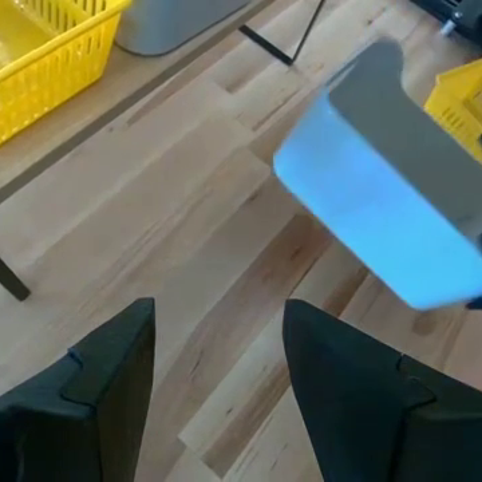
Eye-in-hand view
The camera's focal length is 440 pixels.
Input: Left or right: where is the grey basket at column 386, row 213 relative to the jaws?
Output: The answer is right.
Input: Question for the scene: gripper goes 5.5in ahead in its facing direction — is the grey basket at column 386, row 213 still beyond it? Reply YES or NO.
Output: YES
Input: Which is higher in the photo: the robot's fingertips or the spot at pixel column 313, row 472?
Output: In the photo, the robot's fingertips appear higher than the spot at pixel column 313, row 472.
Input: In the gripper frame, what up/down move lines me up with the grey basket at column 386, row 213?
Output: Move the gripper 1.1in down.
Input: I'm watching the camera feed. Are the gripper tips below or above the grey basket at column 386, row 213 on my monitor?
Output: The gripper tips appear below the grey basket at column 386, row 213 in the shot.
